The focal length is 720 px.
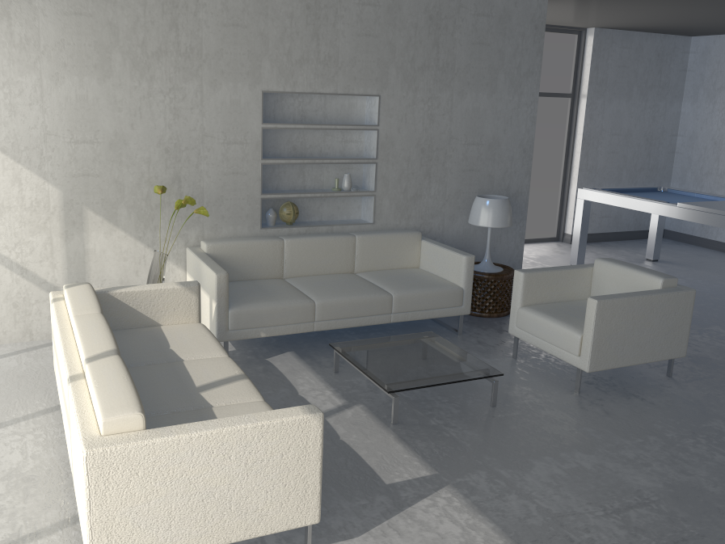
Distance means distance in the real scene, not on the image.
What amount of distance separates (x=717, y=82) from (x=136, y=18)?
6.96 m

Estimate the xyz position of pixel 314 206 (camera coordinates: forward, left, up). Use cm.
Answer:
(561, 37, 51)

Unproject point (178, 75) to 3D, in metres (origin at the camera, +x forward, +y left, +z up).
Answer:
(4.72, 1.22, 1.31)

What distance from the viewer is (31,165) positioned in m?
4.45

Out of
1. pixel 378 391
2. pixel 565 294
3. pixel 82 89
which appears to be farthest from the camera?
pixel 565 294

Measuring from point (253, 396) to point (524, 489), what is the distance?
4.17ft

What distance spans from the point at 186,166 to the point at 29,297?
1.34 meters

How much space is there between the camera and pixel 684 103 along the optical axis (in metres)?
8.99

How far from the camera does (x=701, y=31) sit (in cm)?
815

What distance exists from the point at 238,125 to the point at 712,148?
6.29 meters

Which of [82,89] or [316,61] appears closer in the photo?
[82,89]

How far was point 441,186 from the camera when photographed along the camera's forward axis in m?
5.83

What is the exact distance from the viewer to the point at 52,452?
130 inches

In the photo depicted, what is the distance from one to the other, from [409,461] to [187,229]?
2.46 m

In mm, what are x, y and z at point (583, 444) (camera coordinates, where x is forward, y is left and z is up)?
(3650, -1114, -870)

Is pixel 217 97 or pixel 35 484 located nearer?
pixel 35 484

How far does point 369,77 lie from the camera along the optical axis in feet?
17.5

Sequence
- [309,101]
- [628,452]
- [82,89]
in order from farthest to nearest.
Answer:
[309,101], [82,89], [628,452]

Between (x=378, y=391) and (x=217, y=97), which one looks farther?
(x=217, y=97)

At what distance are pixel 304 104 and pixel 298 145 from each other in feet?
1.02

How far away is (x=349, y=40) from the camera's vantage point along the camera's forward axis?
5191mm

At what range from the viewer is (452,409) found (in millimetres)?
3984

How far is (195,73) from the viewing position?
15.6 feet
